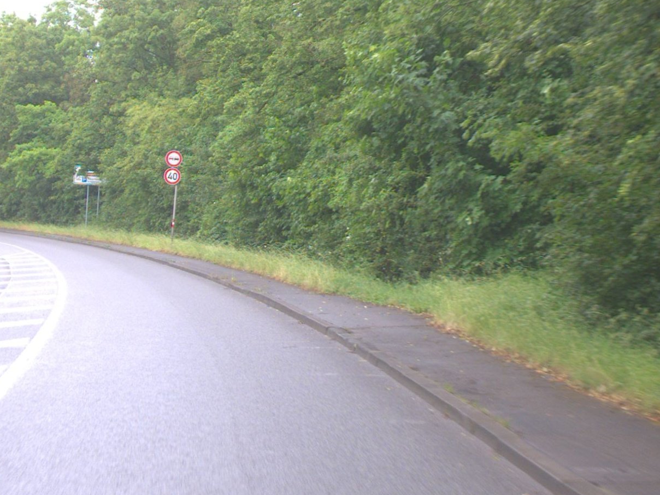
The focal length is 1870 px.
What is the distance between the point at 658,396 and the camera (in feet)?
47.4

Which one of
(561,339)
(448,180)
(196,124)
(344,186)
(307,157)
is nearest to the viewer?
(561,339)

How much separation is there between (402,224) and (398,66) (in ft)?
23.3

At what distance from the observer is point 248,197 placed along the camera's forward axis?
59.9 metres

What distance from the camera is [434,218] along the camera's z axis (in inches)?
1244

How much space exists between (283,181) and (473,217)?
21908 millimetres

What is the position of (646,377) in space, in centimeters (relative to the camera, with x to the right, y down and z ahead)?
(257, 105, 1533)

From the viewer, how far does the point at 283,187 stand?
51516 millimetres

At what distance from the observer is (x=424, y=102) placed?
2949cm

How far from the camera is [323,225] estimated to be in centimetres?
4619

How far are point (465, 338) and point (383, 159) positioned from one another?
1449 cm

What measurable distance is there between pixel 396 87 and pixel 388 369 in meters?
17.3

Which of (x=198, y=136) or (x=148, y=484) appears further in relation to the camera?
(x=198, y=136)

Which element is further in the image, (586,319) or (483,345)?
(483,345)

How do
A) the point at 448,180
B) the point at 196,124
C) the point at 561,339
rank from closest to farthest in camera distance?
the point at 561,339
the point at 448,180
the point at 196,124

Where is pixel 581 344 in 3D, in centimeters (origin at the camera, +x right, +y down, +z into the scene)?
(233, 89, 1747)

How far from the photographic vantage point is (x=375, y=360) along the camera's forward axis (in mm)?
19995

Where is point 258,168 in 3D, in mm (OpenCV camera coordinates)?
(-2202, -2439, 57584)

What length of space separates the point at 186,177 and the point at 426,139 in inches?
1367

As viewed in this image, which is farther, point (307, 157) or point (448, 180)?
point (307, 157)

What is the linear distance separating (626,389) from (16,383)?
5.66m

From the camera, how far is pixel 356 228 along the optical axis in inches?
1774

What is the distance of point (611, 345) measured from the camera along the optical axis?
18.0m
